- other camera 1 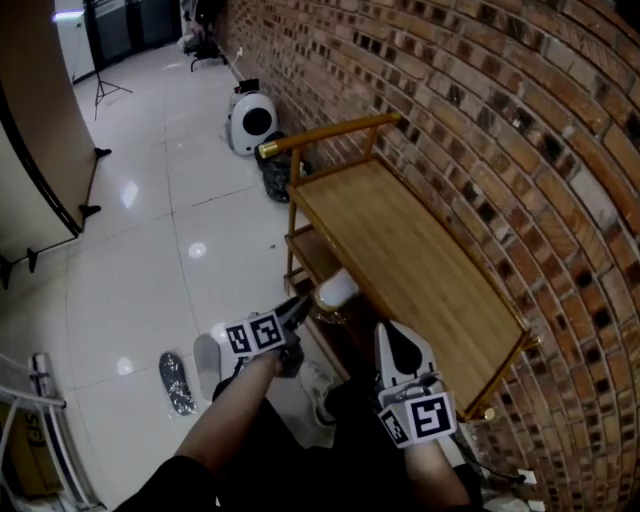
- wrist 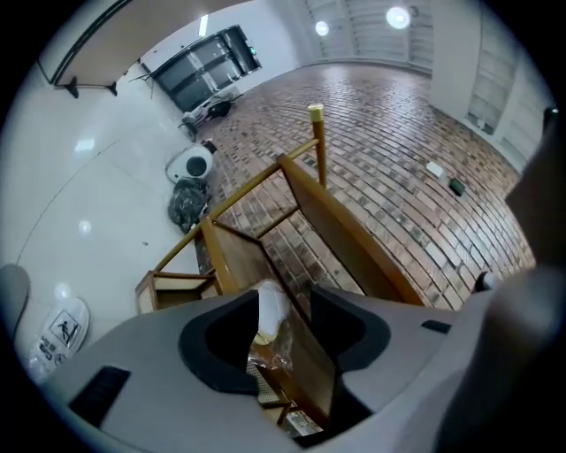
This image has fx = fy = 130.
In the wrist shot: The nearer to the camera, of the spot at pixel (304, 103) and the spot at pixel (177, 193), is the spot at pixel (177, 193).
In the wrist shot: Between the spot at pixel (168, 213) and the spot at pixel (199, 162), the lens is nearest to the spot at pixel (168, 213).
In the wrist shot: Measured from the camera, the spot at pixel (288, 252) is 584mm away.
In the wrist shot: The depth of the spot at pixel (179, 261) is 613mm.
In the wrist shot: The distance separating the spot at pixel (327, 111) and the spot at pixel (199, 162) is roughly 1261mm.
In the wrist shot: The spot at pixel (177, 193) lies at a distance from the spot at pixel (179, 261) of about 431mm.
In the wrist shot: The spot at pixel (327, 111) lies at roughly 1008mm from the camera.
